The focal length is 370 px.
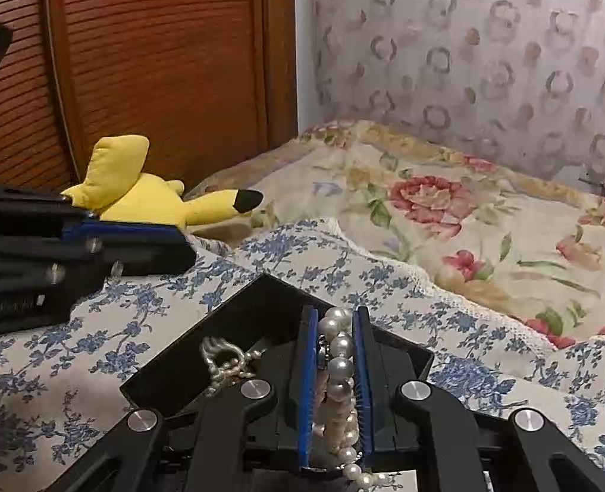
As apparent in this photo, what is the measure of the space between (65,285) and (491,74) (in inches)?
76.83

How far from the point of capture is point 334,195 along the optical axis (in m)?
0.998

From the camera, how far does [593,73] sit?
1.185 m

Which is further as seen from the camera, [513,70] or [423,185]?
[513,70]

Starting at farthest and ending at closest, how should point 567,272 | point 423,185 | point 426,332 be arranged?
point 423,185, point 567,272, point 426,332

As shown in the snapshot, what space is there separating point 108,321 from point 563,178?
2.033 m

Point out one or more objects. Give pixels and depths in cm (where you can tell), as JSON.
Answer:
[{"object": "white pearl necklace", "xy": [339, 383]}, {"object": "wooden wardrobe", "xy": [98, 5], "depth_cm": 62.7}]

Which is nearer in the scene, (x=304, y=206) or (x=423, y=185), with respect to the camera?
(x=304, y=206)

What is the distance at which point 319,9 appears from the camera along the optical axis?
183.7cm

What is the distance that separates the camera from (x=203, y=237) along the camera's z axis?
30.05 inches

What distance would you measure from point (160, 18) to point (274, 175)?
561mm

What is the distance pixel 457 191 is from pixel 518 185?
230 millimetres

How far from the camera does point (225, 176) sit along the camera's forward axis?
1.018 metres

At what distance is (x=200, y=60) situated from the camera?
965mm

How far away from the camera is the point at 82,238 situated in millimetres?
127

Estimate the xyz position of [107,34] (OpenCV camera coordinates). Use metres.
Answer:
(-0.487, -0.499, 0.687)

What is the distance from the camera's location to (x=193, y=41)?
35.90 inches

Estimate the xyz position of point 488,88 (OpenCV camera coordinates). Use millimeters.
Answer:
(936, -800, 1566)
